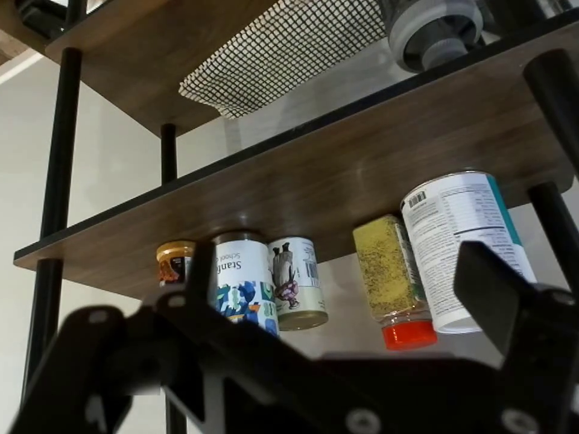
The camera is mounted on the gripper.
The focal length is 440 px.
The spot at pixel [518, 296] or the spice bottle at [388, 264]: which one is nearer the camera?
That would be the spot at pixel [518, 296].
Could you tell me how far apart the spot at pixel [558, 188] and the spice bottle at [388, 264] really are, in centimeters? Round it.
Straight line: 22 centimeters.
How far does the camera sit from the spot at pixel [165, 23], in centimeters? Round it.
68 centimeters.
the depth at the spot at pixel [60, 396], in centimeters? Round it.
The depth is 8 centimeters.
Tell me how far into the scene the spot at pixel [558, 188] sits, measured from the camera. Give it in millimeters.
The spot at pixel [558, 188] sits about 534 millimeters away.
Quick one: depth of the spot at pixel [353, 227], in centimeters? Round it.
Maybe 56 centimeters.
